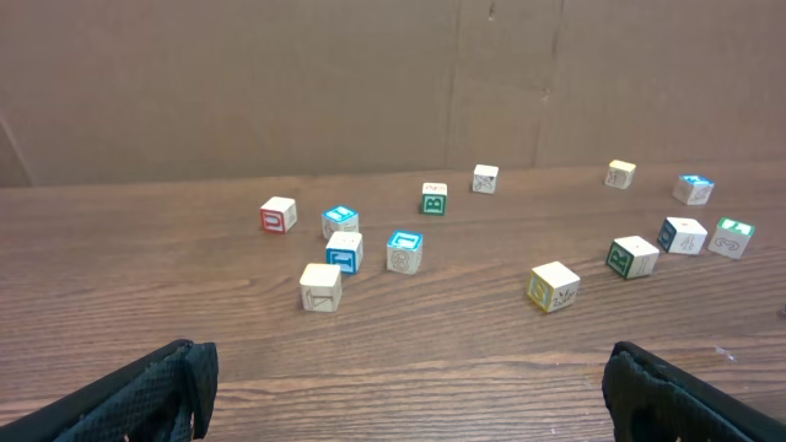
Query: If I slice the image with a vertical cut through the gripper, which piece, left or right, would not contain the whitish printed cube at (553, 286)?
Result: left
Query: Turned upside down, would this picture show the whitish printed cube at (553, 286) on the gripper's right?
Result: no
